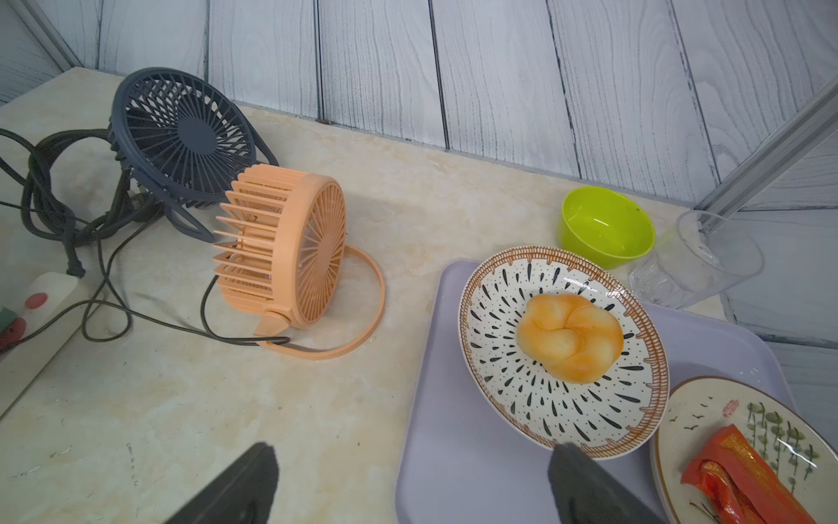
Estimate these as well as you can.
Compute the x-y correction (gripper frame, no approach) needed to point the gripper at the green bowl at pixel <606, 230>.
Right by 10.0 inches, then down by 1.3 inches.
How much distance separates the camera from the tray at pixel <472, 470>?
9.9 inches.
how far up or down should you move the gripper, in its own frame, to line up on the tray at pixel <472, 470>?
Down by 6.3 inches.
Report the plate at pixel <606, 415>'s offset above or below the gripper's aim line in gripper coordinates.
Down by 5.3 inches.
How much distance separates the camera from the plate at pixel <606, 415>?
10.5 inches.
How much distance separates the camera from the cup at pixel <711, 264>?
11.1 inches.
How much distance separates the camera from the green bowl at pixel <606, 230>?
15.5 inches.
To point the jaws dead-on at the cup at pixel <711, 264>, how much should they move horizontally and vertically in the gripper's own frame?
Right by 11.1 inches, then down by 1.0 inches.
